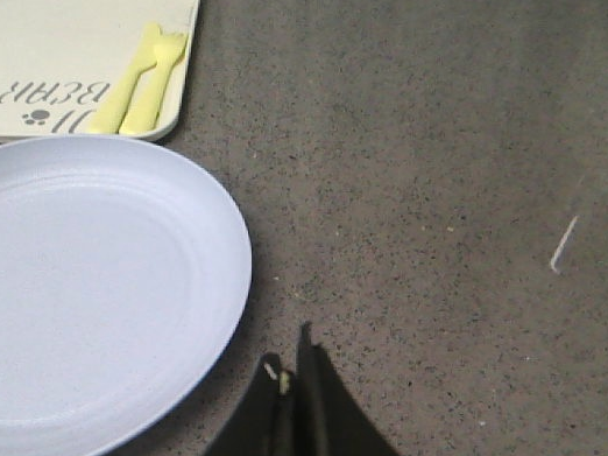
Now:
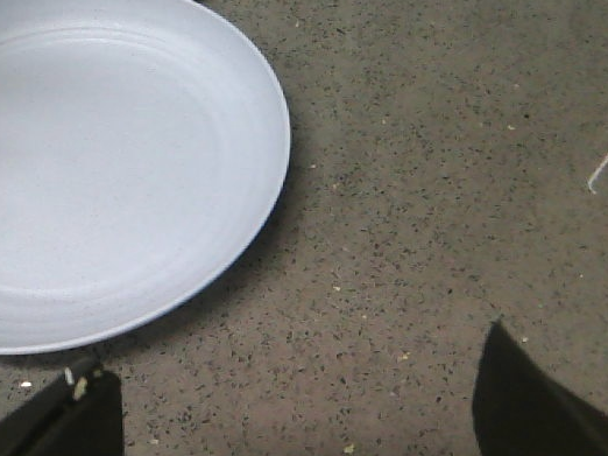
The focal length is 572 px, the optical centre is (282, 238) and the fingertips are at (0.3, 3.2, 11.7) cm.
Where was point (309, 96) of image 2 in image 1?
[269, 216]
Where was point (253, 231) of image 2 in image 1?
[221, 345]
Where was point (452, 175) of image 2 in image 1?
[402, 276]
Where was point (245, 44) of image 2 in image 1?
[204, 177]
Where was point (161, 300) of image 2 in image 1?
[139, 418]
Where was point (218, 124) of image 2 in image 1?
[187, 248]
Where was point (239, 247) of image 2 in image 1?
[209, 361]
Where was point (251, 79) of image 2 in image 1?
[213, 207]
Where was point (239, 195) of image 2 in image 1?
[208, 312]
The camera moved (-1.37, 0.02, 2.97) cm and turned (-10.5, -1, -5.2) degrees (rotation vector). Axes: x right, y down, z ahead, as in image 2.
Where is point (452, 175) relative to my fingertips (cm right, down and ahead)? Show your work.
In image 1: (402, 276)
Lens distortion: small
With the camera's turn undone = (402, 276) rotated by (10.5, 1, 5.2) degrees = (414, 182)
Disparity in x = 414 - 452 = -38 px
Pixels from centre = 414 - 282 = 132 px
Depth = (focal length * move right - pixels from centre * move ahead) / disparity = (572 * (-1.37) - 132 * 2.97) / (-38) = (-783.64 - 392.04) / (-38) = -1175.68 / (-38) = 30.9 cm
Right of the camera = (x - centre x) * depth / focal length = (452 - 282) * 30.9 / 572 = 9.2 cm
Down from the camera = (y - centre y) * depth / focal length = (175 - 238) * 30.9 / 572 = -3.4 cm
Offset = (right, down, depth) - fingertips = (9.2, -3.4, 30.9) - (0.3, 3.2, 11.7) = (8.9, -6.6, 19.2) cm
Between the fingers? no
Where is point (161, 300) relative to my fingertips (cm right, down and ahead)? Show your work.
In image 1: (139, 418)
Lens distortion: small, but there's too little parallax to triangulate reliably
Depth ≈ 24.2 cm
Right of the camera = (x - centre x) * depth / focal length = (161 - 282) * 24.2 / 572 = -5.1 cm
Down from the camera = (y - centre y) * depth / focal length = (300 - 238) * 24.2 / 572 = 2.6 cm
Offset = (right, down, depth) - fingertips = (-5.1, 2.6, 24.2) - (0.3, 3.2, 11.7) = (-5.4, -0.6, 12.5) cm
Between the fingers? no
